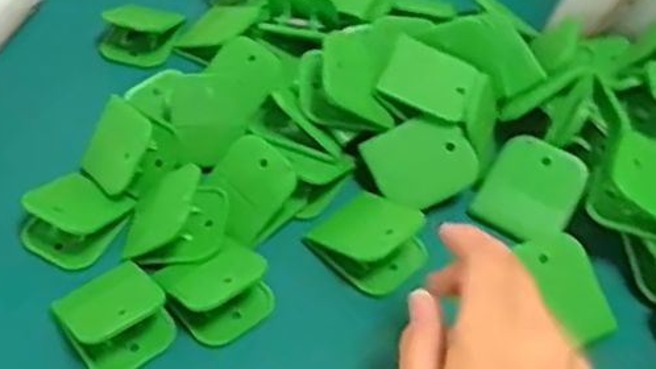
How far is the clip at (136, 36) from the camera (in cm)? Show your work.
Edge pixels: (101, 17), (186, 17)
Physical size ≈ 5.8 cm
Size in pixels = 186 − 101 = 85 px
Focal length ≈ 840 px
Distance from the camera = focal length × physical size / size in pixels = 840 × 5.8 / 85 = 57.3 cm
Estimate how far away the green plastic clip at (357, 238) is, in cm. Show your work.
Edge pixels: (343, 277), (420, 211)
Physical size ≈ 5.5 cm
Size in pixels = √((420 − 343)² + (277 − 211)²) = 101 px
Distance from the camera = focal length × physical size / size in pixels = 840 × 5.5 / 101 = 45.7 cm
